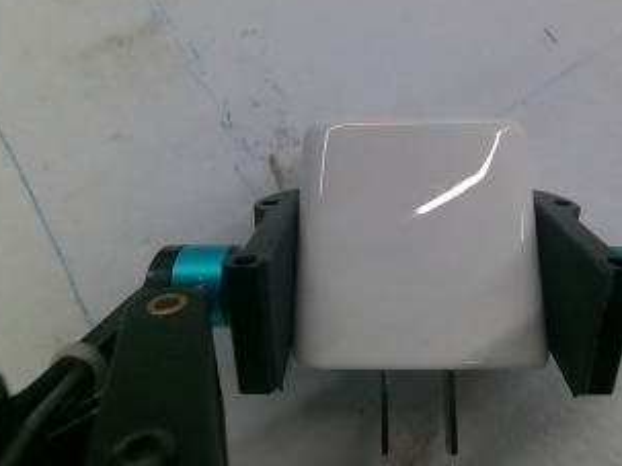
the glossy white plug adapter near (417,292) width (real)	0.041 m
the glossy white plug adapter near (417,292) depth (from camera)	0.074 m
